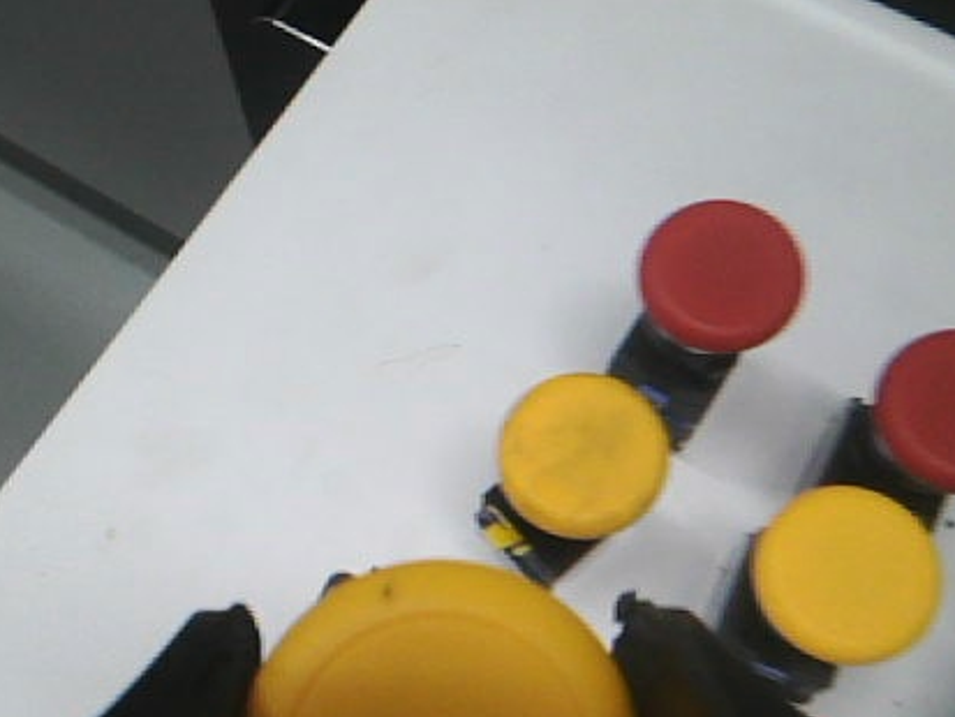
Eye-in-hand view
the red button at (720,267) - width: 3.7 centimeters
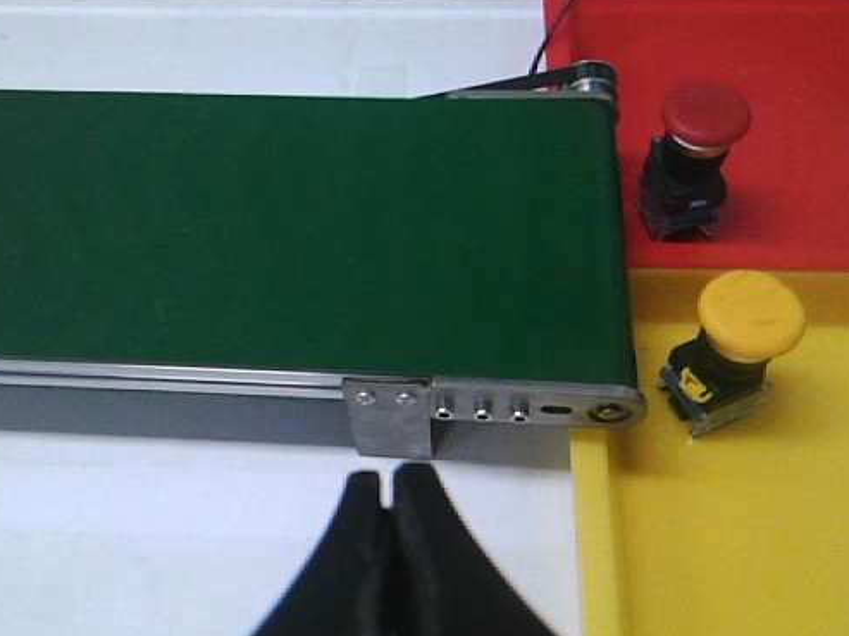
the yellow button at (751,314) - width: 3.8 centimeters
